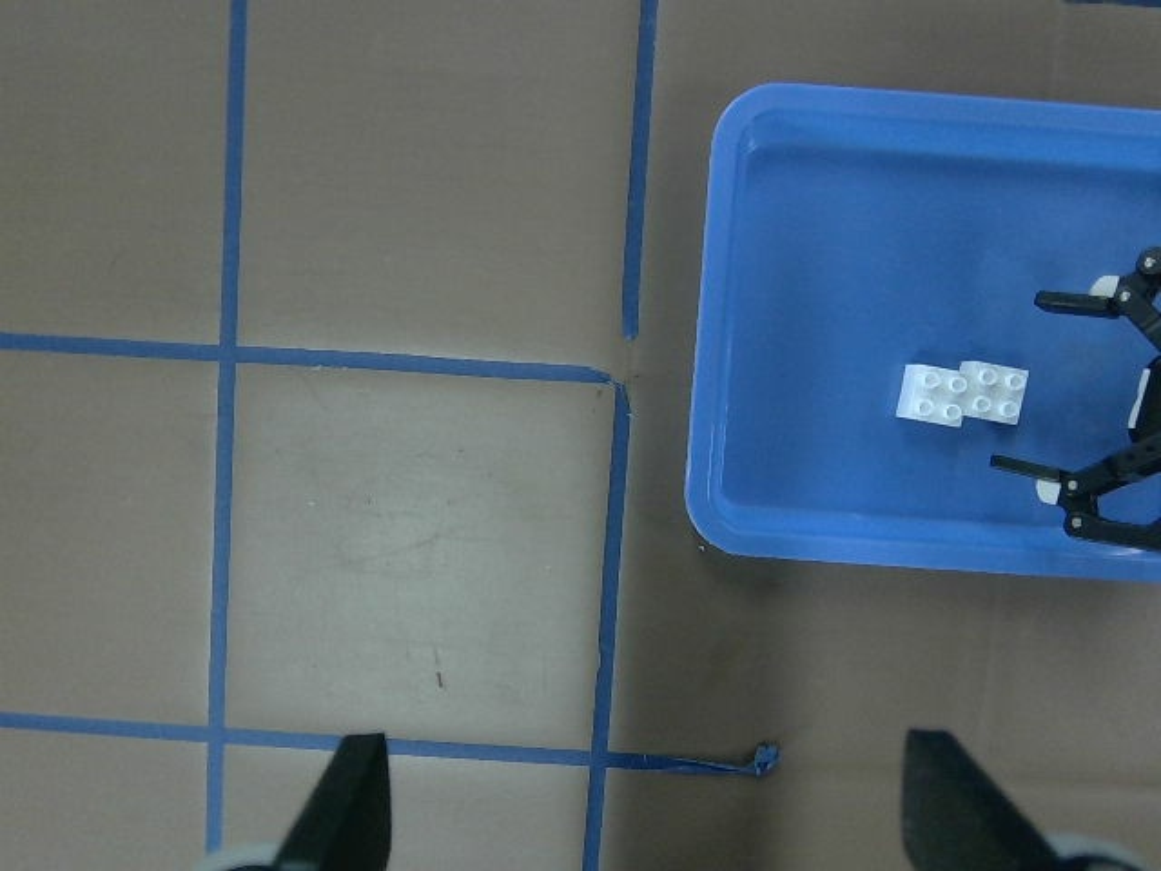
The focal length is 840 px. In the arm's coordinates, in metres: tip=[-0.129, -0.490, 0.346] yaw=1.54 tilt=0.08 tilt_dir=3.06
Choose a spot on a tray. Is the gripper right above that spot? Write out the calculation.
Tray: at (889, 227)
Where the gripper would land: (608, 512)
Error right in the image ~ 0.171 m
Error up in the image ~ 0.167 m
Image right, in the arm's axes = (cos(yaw), sin(yaw)) = (cos(1.54), sin(1.54)) = (0.031, 1.000)
Image up, in the arm's axes = (-sin(yaw), cos(yaw)) = (-1.000, 0.031)
Move = error right * image right + error up * image up = 0.171 * (0.031, 1.000) + 0.167 * (-1.000, 0.031) = (-0.162, 0.176) m
Target = tip + move = (-0.129, -0.490) + (-0.162, 0.176) = (-0.291, -0.314) m
Distance to move = sqrt((-0.162)**2 + 0.176**2) = 0.239 m
Lined up (within 0.02 m)? 0.239 >= 0.02, so no
